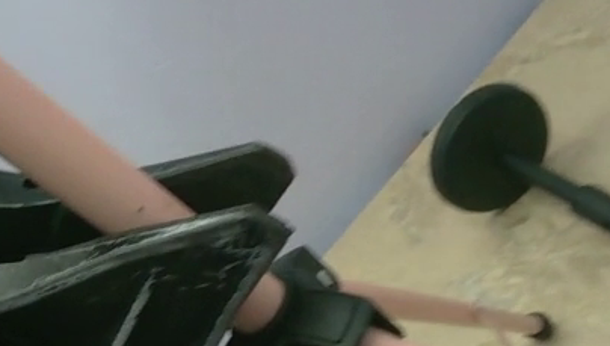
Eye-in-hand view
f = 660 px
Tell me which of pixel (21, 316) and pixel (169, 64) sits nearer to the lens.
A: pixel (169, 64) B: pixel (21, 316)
B
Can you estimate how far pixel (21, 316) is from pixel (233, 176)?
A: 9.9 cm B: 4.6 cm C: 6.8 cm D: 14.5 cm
C
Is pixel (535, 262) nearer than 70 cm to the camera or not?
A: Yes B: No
A
